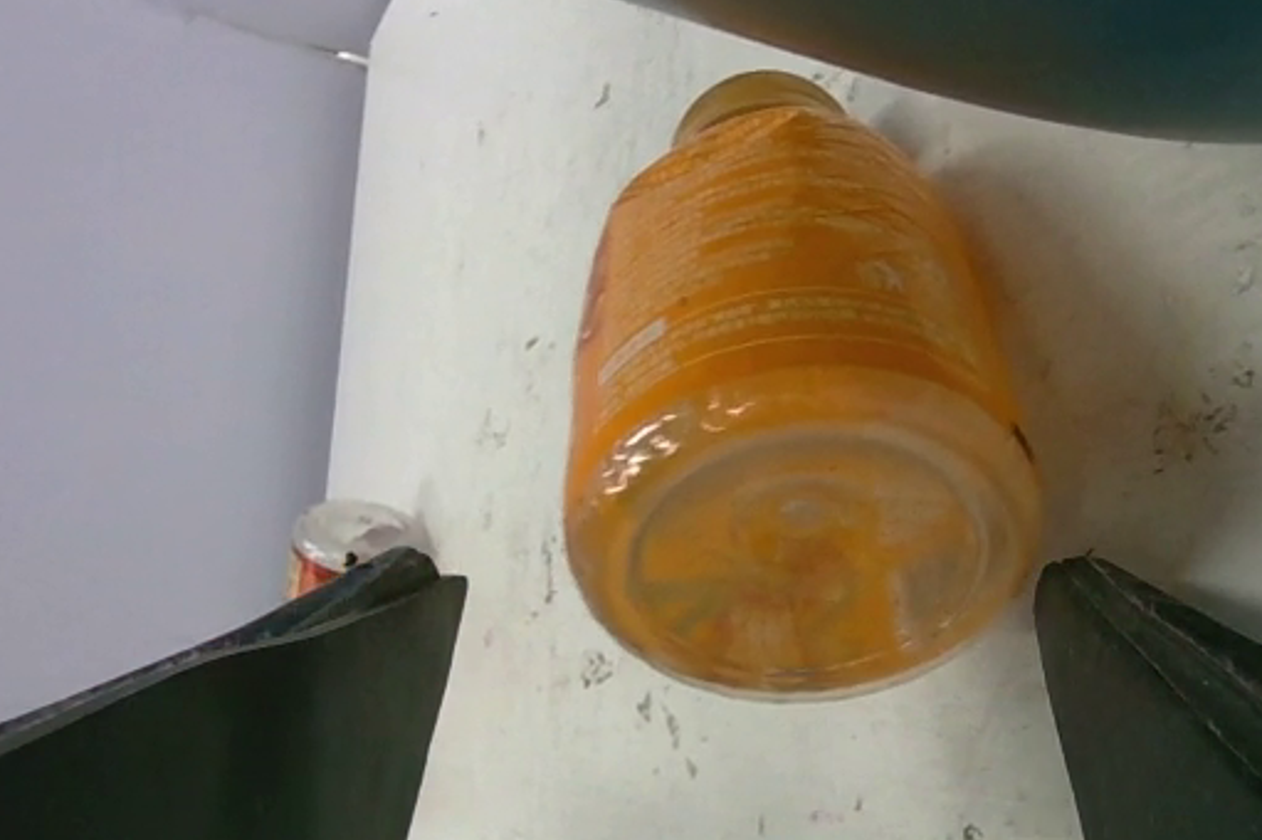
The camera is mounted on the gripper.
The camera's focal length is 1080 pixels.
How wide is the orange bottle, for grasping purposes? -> Around 0.056 m.
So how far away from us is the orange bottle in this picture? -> Around 0.129 m.
